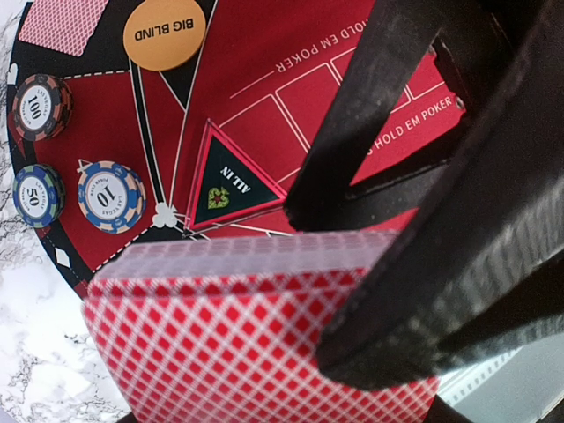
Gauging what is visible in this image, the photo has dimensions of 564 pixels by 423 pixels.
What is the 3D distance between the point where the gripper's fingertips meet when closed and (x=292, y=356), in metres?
0.061

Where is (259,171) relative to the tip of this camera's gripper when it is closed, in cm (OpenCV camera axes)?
(-1.7, -7.9, 7.2)

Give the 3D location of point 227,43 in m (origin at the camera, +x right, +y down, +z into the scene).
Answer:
(-0.033, -0.097, 0.145)

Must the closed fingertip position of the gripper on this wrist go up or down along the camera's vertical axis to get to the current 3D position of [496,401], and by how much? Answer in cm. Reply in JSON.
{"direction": "down", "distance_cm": 20.9}

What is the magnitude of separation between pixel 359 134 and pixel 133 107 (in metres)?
0.142

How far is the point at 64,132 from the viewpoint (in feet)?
0.474

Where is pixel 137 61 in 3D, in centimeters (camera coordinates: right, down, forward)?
(-8.5, -8.8, 13.7)

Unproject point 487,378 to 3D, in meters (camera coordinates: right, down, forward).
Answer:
(0.247, 0.198, 0.273)

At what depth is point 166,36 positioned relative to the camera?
0.136m

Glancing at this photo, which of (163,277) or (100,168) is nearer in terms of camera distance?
(163,277)

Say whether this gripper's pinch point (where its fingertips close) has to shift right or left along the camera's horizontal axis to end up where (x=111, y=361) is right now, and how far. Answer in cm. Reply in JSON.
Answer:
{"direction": "left", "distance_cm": 3.2}

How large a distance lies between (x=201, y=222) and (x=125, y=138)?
6.8cm

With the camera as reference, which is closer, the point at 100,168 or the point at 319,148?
the point at 319,148

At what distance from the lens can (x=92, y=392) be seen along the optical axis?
0.206 meters

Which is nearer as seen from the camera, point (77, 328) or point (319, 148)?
point (319, 148)

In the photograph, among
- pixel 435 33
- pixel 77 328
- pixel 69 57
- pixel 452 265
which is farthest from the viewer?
pixel 77 328

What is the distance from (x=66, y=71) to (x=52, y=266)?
5.32 inches

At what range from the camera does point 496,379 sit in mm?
277

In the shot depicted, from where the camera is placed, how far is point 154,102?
0.489 ft

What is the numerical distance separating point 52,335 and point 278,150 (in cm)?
23.9

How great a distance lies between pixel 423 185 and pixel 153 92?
0.148 metres

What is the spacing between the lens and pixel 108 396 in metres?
0.209

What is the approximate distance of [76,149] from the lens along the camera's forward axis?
0.488 ft

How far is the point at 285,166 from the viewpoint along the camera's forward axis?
170 mm

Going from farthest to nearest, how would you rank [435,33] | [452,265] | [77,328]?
[77,328] → [435,33] → [452,265]

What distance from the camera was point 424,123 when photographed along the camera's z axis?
0.172m

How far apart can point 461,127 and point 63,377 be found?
34.3 centimetres
